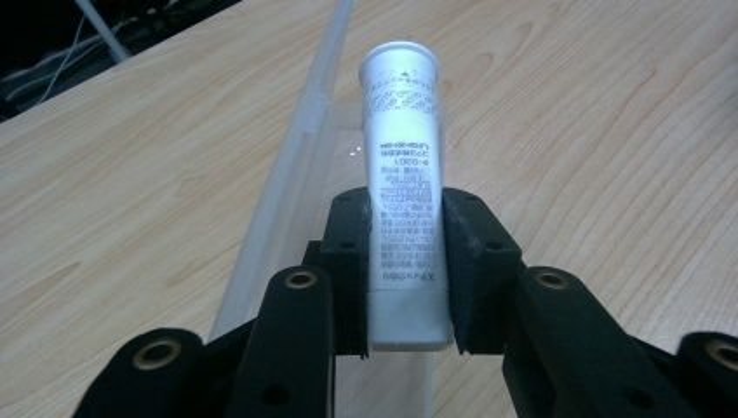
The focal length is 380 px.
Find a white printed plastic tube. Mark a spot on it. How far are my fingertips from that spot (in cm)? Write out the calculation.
Where the fingertips would meet: pixel (401, 234), depth ≈ 11.4 cm
White printed plastic tube: pixel (397, 74), depth ≈ 11.9 cm
Ahead = object depth - fingertip depth = 11.9 - 11.4 = 0.5 cm
Right of the fingertips ≈ -0.1 cm
Down from the fingertips ≈ -5.0 cm
Straight-line distance = sqrt(ahead^2 + right^2 + down^2) = sqrt(0.5^2 + (-0.1)^2 + (-5.0)^2) = 5.0 cm
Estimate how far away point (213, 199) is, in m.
0.228
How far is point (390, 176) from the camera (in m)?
0.101
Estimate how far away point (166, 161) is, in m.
0.253
